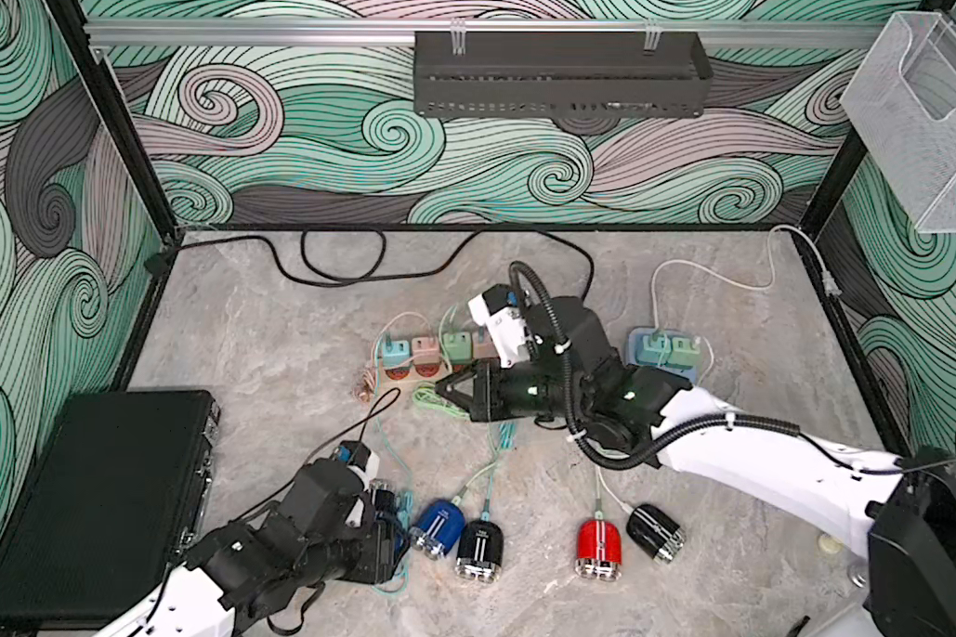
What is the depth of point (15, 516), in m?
0.841
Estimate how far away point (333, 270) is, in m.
1.171
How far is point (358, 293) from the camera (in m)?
1.142
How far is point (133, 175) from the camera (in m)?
1.149
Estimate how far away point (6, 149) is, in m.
0.845
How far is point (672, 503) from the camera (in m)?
0.904
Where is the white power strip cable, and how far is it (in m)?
(833, 287), 1.188 m
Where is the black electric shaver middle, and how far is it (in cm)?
(481, 551), 83.5 cm
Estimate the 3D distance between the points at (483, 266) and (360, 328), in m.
0.245
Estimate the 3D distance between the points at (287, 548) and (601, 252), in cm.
77.1
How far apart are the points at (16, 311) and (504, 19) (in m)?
0.764
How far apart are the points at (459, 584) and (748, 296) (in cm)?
67.2
